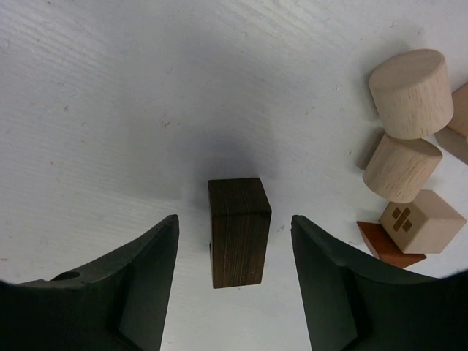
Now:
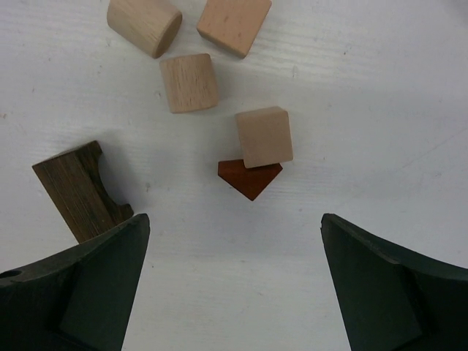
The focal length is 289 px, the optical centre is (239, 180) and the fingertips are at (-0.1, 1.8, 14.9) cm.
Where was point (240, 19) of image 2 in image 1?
out of view
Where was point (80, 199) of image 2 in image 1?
[244, 252]
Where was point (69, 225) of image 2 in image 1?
[215, 270]
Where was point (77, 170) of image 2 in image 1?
[259, 231]
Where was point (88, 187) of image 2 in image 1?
[260, 245]
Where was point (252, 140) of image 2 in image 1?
[425, 236]
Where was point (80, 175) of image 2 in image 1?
[258, 235]
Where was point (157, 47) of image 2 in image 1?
[414, 139]
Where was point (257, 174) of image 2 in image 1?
[405, 258]
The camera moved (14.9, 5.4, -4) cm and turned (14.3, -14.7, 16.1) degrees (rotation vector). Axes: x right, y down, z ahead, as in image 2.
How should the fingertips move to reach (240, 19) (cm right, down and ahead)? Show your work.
In image 1: out of view, so can't triangulate
Estimated depth: about 14.4 cm
Right of the camera = (x - centre x) * depth / focal length = (240 - 239) * 14.4 / 289 = 0.0 cm
Down from the camera = (y - centre y) * depth / focal length = (19 - 180) * 14.4 / 289 = -8.0 cm
From the fingertips = (right, down, depth) - fingertips = (0.0, -8.0, 14.4) - (-0.1, 1.8, 14.9) = (0.1, -9.8, -0.5) cm
Between the fingers? no
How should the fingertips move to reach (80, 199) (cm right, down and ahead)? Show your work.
In image 1: (244, 252)
Lens distortion: small
With the camera's turn undone = (244, 252) rotated by (-14.3, 14.7, -16.1) degrees = (359, 324)
Shift in x = 359 - 80 = 279 px
Pixels from centre = 359 - 239 = 120 px
Depth = (focal length * move right - pixels from centre * move ahead) / shift = (289 * 14.9 - 120 * (-4)) / 279 = (4306.1 - (-480)) / 279 = 4786.1 / 279 = 17.2 cm
Right of the camera: about -9.6 cm
Down from the camera: about 1.2 cm
From the fingertips = (right, down, depth) - fingertips = (-9.6, 1.2, 17.2) - (-0.1, 1.8, 14.9) = (-9.5, -0.6, 2.3) cm
Between the fingers? no
